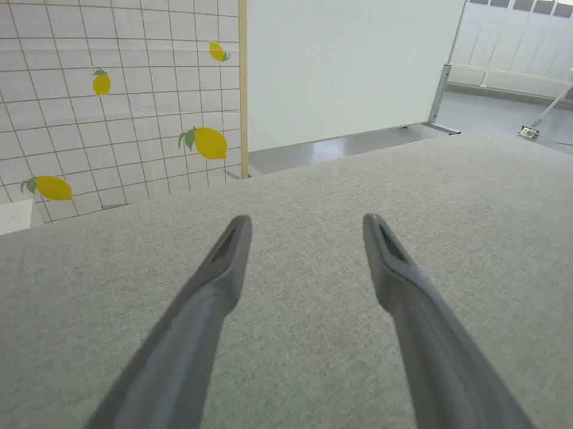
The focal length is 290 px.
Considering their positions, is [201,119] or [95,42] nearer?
[95,42]

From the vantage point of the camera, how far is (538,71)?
2468mm

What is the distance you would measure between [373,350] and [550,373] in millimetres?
76

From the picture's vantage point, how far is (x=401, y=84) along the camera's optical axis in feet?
4.112

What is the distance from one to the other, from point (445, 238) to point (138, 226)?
0.671ft

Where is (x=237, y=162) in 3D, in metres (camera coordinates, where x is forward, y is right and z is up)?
(0.793, -0.135, 0.144)

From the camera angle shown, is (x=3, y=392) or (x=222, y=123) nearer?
(x=3, y=392)

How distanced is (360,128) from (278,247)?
3.904 ft

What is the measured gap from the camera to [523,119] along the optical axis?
2047 millimetres

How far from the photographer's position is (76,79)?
51.9 cm

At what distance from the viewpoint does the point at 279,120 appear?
1005mm

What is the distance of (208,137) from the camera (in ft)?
2.341

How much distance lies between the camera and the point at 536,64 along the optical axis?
2447 mm

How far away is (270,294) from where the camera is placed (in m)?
0.146

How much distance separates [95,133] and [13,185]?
7.03 inches

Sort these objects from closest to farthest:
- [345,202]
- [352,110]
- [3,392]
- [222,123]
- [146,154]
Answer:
1. [3,392]
2. [345,202]
3. [146,154]
4. [222,123]
5. [352,110]

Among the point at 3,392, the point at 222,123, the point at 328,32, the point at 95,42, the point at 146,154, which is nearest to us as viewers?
the point at 3,392

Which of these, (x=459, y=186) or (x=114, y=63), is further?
(x=114, y=63)

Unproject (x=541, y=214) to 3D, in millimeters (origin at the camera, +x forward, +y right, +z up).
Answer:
(229, 210, 0)

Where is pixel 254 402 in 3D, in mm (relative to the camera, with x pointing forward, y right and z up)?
(104, -11, -66)

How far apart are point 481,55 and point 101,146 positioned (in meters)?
3.269

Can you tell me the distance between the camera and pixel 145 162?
2.187 ft

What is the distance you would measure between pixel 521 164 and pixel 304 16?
2.592 ft
